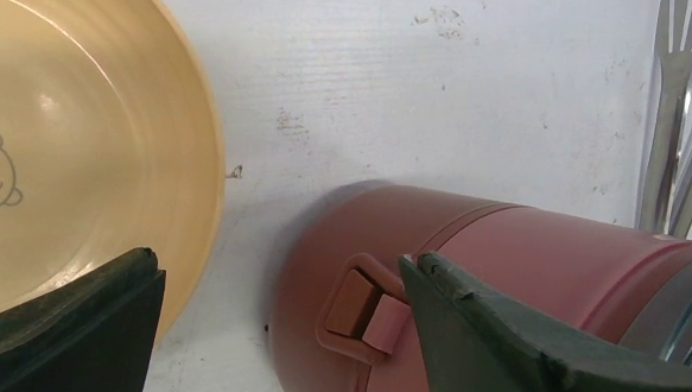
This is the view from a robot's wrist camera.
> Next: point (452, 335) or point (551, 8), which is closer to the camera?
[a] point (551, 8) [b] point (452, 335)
b
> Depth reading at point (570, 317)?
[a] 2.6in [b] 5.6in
b
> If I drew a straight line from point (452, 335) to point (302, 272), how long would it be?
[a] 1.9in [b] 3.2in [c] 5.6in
c
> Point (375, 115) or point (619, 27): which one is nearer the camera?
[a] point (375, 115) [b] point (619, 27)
a
